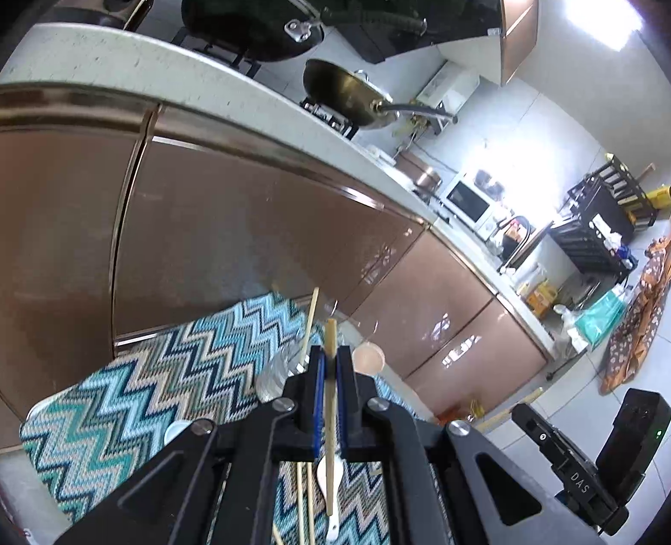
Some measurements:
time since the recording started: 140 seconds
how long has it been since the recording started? it has been 140 seconds.
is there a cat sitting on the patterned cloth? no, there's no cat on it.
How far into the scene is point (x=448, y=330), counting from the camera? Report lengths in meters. Depth: 1.142 metres.
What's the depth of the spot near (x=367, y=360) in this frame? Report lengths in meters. About 0.358 metres from the camera.
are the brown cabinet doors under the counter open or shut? they're shut
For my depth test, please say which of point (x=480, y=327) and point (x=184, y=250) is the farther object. The more distant is point (x=480, y=327).
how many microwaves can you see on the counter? there is one microwave.
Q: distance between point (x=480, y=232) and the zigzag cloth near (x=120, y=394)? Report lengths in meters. About 1.765 metres apart.
